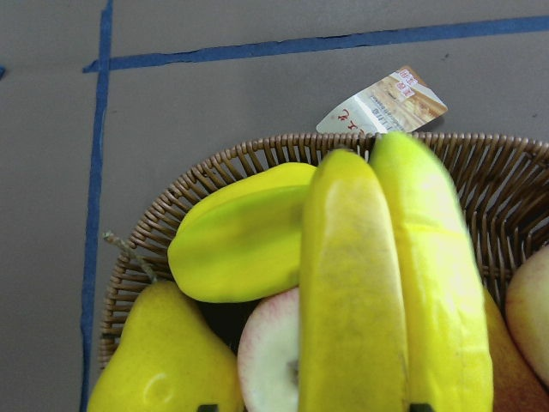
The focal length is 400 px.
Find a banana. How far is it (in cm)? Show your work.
Position in the image: (353, 364)
Edges: (299, 280), (400, 280)
Size in the image = 400 − 299 = 101 px
Real size ≈ 3.5 cm
Depth = focal length × real size / size in the image = 400 × 3.5 / 101 = 13.9 cm
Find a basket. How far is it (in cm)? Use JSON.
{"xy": [500, 172], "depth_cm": 21.0}
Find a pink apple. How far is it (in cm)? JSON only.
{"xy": [268, 356], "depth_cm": 17.4}
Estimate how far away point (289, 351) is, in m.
0.172
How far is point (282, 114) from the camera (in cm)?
26.9
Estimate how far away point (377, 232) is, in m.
0.140
